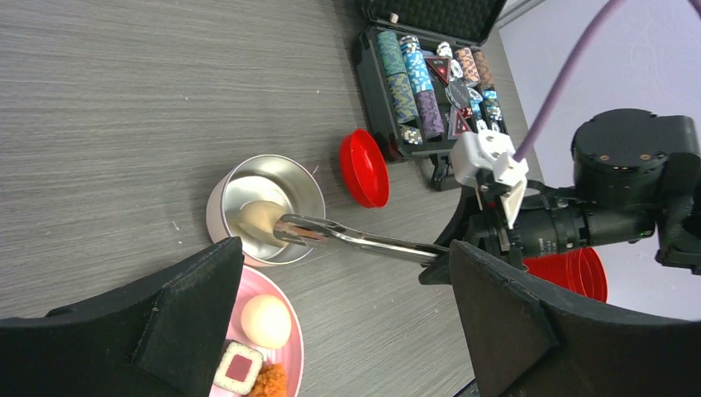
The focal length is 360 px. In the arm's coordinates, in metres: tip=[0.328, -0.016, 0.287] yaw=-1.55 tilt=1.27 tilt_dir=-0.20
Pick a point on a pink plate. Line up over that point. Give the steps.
Pink plate: pixel (256, 285)
Spot straight below the gripper: (191, 287)
Error right in the image ≈ 0.061 m
Error up in the image ≈ 0.004 m
Image right, in the arm's axes = (cos(yaw), sin(yaw)) = (cos(-1.55), sin(-1.55)) = (0.021, -1.000)
Image up, in the arm's axes = (-sin(yaw), cos(yaw)) = (1.000, 0.021)
Move = error right · image right + error up · image up = 0.061 · (0.021, -1.000) + 0.004 · (1.000, 0.021) = (0.005, -0.061) m
New position = tip + move = (0.328, -0.016) + (0.005, -0.061) = (0.333, -0.077) m
Length of the move = √(0.005² + (-0.061)²) = 0.061 m
Already lined up (within 0.02 m)? 0.061 ≥ 0.02, so no
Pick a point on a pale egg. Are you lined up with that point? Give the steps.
Pale egg: pixel (266, 320)
Spot straight below the gripper: (191, 287)
Error right in the image ≈ 0.067 m
Error up in the image ≈ -0.031 m
Image right, in the arm's axes = (cos(yaw), sin(yaw)) = (cos(-1.55), sin(-1.55)) = (0.021, -1.000)
Image up, in the arm's axes = (-sin(yaw), cos(yaw)) = (1.000, 0.021)
Move = error right · image right + error up · image up = 0.067 · (0.021, -1.000) + (-0.031) · (1.000, 0.021) = (-0.030, -0.068) m
New position = tip + move = (0.328, -0.016) + (-0.030, -0.068) = (0.298, -0.084) m
Length of the move = √((-0.030)² + (-0.068)²) = 0.074 m
Lined up (within 0.02 m)? 0.074 ≥ 0.02, so no
